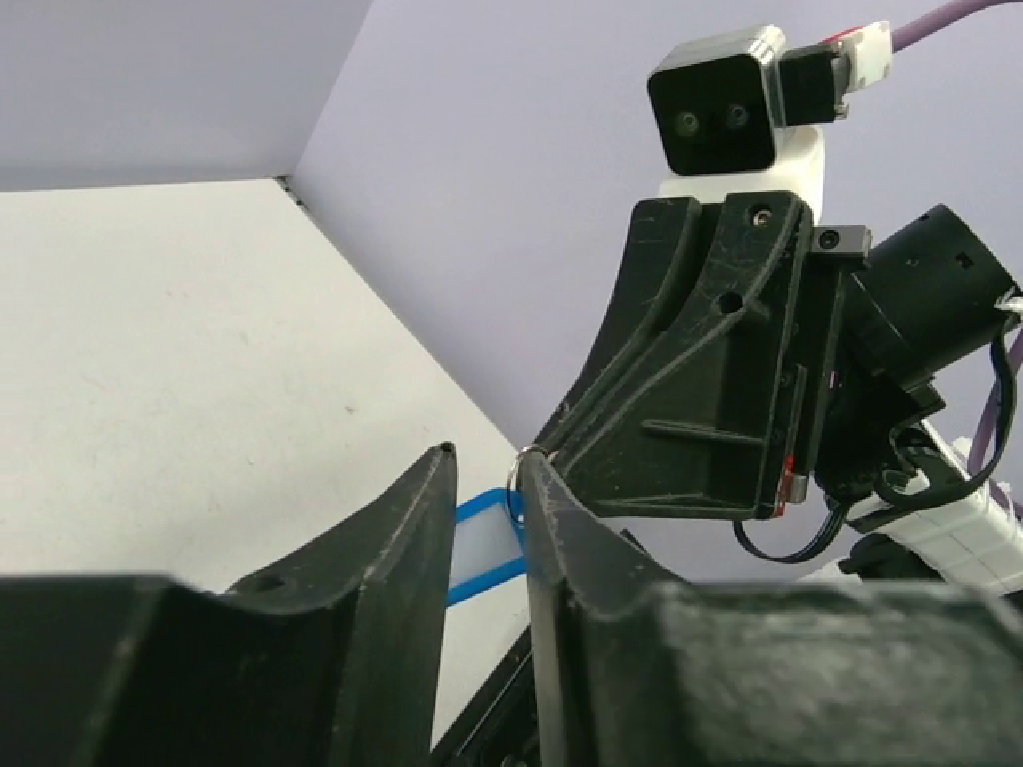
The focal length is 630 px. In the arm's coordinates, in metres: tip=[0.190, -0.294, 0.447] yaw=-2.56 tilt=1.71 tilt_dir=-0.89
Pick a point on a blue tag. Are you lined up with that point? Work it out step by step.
Blue tag: at (488, 558)
Spot straight below the gripper: below the image
Error right in the image ≈ 0.011 m
Error up in the image ≈ -0.014 m (measured in the arm's xy plane; from this camera angle, the point appears above the landing spot)
Image right, in the arm's axes = (cos(yaw), sin(yaw)) = (cos(-2.56), sin(-2.56)) = (-0.836, -0.549)
Image up, in the arm's axes = (-sin(yaw), cos(yaw)) = (0.549, -0.836)
Move = error right · image right + error up · image up = 0.011 · (-0.836, -0.549) + (-0.014) · (0.549, -0.836) = (-0.017, 0.006) m
Goal = tip + move = (0.190, -0.294) + (-0.017, 0.006) = (0.173, -0.288) m
Length of the move = √((-0.017)² + 0.006²) = 0.018 m
Lined up (within 0.02 m)? 0.018 < 0.02, so yes
